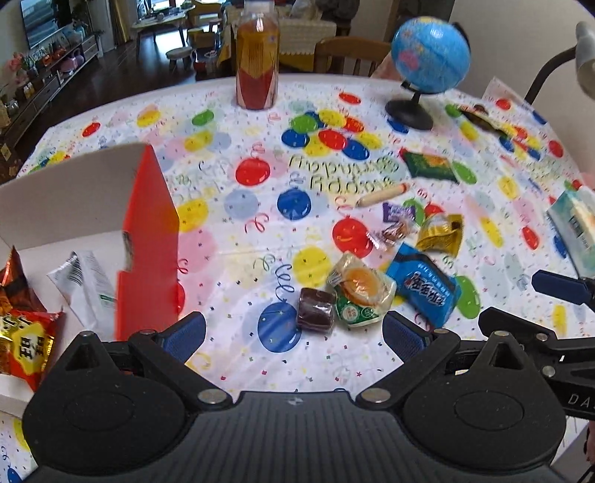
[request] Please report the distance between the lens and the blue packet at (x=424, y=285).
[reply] It's about 22.9 cm away.
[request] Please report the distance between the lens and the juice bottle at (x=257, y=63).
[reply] It's about 34.3 cm away.
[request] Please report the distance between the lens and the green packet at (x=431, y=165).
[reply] It's about 35.5 cm away.
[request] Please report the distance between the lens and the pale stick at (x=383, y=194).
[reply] It's about 31.8 cm away.
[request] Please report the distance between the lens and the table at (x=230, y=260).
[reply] It's about 26.5 cm away.
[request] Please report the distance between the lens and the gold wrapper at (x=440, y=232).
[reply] It's about 26.8 cm away.
